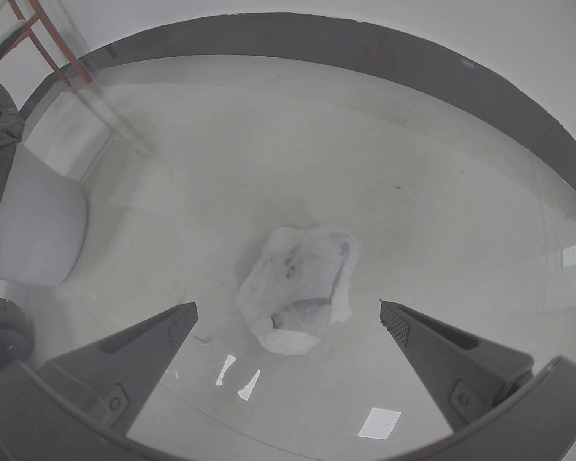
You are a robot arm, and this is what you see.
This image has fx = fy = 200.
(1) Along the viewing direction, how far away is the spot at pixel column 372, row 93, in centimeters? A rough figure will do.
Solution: Somewhere near 23 cm.
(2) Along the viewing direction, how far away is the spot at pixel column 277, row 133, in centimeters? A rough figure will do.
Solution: That's 23 cm.
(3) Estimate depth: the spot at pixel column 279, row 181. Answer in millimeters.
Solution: Depth: 207 mm.
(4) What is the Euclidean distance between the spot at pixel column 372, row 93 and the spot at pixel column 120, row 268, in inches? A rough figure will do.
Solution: About 16 in.
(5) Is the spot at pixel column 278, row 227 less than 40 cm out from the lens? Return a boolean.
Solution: True
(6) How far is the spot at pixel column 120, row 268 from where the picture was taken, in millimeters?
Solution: That's 199 mm.
